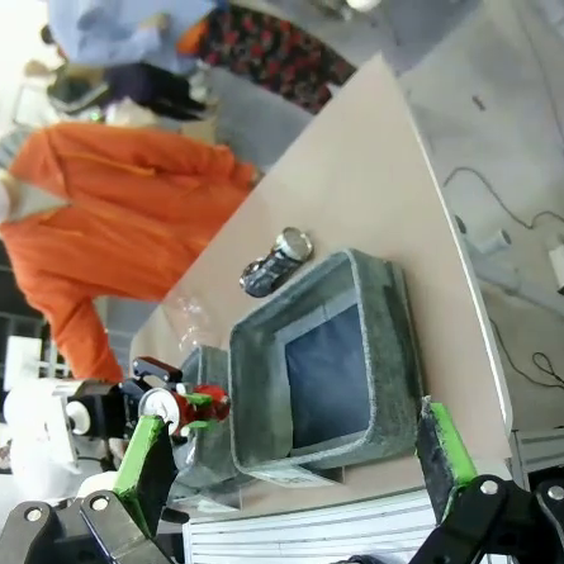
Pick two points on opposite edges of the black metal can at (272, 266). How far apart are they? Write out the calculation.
Real size ≈ 13.5 cm
Edges: (247, 293), (305, 234)
Apparent size = √((305 − 247)² + (293 − 234)²) = 83 px
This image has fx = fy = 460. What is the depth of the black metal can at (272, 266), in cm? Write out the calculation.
Depth = focal length × real size / apparent size = 460 × 13.5 / 83 = 74.8 cm
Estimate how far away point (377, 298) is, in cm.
49.2
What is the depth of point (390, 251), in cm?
55.9
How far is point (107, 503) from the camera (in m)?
0.10
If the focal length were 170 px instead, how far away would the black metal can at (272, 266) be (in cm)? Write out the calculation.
Depth = focal length × real size / apparent size = 170 × 13.5 / 83 = 27.7 cm
